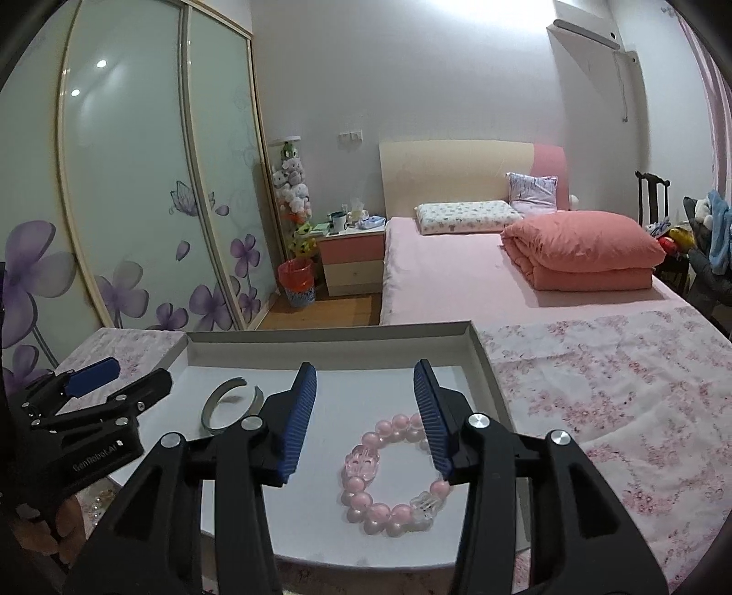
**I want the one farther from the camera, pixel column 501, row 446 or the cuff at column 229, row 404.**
the cuff at column 229, row 404

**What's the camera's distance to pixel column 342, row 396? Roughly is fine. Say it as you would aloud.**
two hundred thirty-two millimetres

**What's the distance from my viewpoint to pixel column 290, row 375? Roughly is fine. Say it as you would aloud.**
two hundred sixty-one millimetres

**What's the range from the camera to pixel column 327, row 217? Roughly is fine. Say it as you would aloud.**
two thousand seventy-five millimetres

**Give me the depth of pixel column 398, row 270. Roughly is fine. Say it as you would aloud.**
one thousand two hundred sixteen millimetres

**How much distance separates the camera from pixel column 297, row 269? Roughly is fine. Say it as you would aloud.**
one thousand nine hundred forty millimetres

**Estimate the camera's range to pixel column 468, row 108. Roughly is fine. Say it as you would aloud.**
one thousand five hundred ninety-four millimetres

